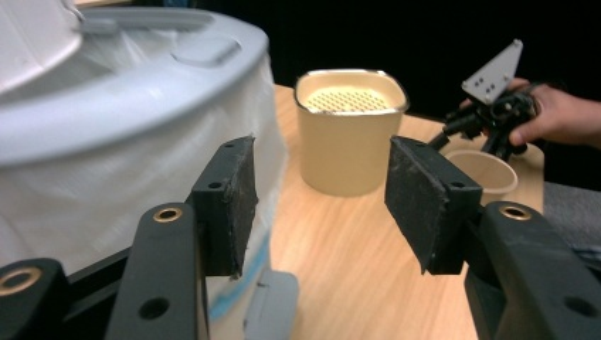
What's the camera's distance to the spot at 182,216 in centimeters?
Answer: Around 7.3 centimeters.
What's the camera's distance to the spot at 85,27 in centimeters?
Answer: Around 23.0 centimeters.
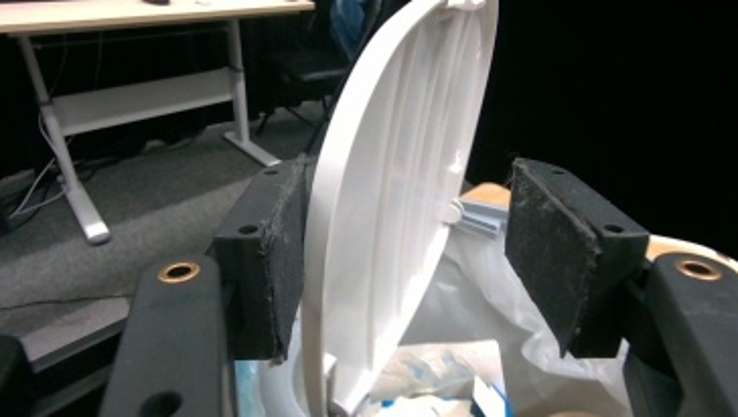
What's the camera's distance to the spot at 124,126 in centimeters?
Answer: Around 198.1 centimeters.
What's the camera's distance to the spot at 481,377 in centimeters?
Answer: Around 24.4 centimeters.
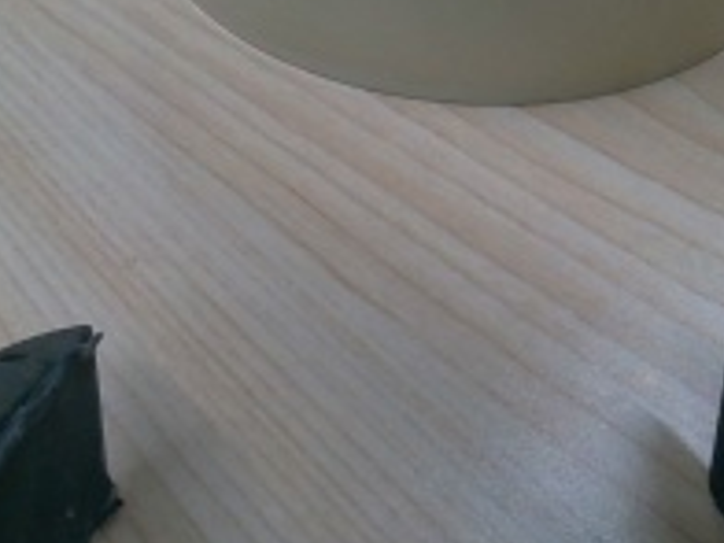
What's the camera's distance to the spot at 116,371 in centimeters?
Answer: Around 11.0 centimeters.
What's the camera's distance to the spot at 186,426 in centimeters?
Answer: Around 10.6 centimeters.
